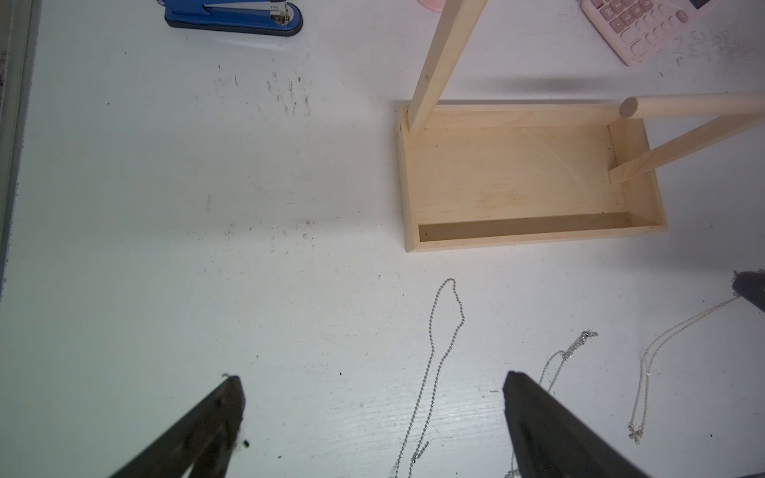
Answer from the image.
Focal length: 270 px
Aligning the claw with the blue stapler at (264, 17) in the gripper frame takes 136 millimetres left and 162 millimetres up.
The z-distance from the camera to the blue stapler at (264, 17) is 322 millimetres.
